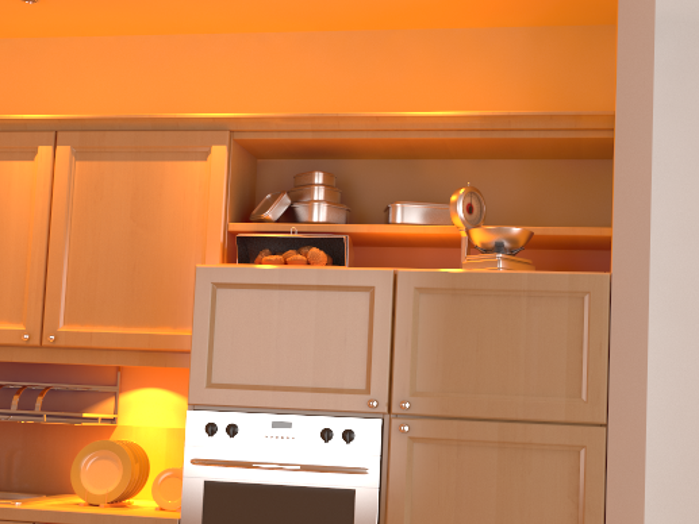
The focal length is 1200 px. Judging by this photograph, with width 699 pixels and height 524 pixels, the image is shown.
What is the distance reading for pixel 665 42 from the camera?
3.94 m

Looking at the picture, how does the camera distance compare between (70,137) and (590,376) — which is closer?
(590,376)

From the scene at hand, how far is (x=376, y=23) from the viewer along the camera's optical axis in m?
4.08

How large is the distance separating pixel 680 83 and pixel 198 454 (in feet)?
6.39

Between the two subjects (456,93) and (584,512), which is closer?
(584,512)

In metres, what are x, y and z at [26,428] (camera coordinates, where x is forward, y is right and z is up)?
(4.20, -1.14, -0.59)

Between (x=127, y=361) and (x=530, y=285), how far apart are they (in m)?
1.35

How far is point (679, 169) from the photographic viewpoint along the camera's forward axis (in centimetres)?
387

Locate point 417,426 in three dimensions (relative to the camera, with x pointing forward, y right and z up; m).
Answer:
(3.33, 0.19, -0.46)

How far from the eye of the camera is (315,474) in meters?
3.37

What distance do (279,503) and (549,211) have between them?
1328 mm

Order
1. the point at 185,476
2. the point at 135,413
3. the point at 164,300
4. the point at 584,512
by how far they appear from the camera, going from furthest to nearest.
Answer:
the point at 135,413
the point at 164,300
the point at 185,476
the point at 584,512

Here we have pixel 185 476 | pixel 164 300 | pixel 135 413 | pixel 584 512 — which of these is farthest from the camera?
pixel 135 413

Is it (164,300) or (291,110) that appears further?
(291,110)

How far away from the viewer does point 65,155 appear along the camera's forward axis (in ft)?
13.0

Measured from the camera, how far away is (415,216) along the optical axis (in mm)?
3795

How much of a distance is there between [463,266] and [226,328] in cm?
71

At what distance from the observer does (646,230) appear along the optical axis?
3277 millimetres

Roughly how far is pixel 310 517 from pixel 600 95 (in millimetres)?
1688

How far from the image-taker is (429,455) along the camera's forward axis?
3.32m

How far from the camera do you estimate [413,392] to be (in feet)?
11.0

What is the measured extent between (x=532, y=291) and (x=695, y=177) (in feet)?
2.91

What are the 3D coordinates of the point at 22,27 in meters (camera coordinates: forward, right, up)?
(4.29, -1.17, 0.83)
